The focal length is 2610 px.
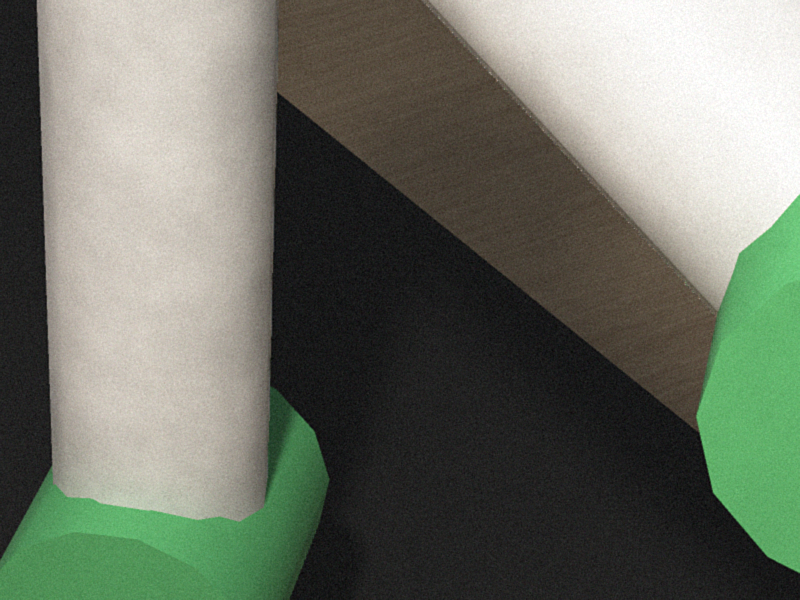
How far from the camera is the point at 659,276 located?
8.268ft

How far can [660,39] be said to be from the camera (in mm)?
670

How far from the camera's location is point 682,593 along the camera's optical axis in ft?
3.803

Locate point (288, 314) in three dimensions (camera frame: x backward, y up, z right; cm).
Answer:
(-135.3, -0.8, -5.8)

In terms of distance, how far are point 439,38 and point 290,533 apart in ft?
6.550

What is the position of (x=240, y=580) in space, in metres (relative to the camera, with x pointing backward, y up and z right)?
(-0.941, -0.101, -0.057)

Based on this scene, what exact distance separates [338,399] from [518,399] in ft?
0.291

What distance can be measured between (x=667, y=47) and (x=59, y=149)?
0.273 meters

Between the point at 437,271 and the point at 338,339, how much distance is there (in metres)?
0.082

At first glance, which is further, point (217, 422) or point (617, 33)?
point (217, 422)

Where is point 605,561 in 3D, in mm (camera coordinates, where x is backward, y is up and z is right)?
(-1179, -118, 93)

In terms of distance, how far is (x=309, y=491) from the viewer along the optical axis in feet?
3.320

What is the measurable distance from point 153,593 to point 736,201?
0.349 metres

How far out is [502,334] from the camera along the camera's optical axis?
1.335 metres

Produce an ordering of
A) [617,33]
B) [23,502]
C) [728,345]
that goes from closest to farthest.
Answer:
[728,345] < [617,33] < [23,502]

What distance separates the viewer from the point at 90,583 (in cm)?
93.9

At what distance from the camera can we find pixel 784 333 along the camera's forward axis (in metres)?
0.625

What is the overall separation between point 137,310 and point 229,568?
0.109 meters

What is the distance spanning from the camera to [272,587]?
96.5cm

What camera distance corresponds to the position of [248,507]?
37.82 inches

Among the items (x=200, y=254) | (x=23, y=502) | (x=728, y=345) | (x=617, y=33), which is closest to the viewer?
(x=728, y=345)

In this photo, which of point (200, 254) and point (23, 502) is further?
point (23, 502)
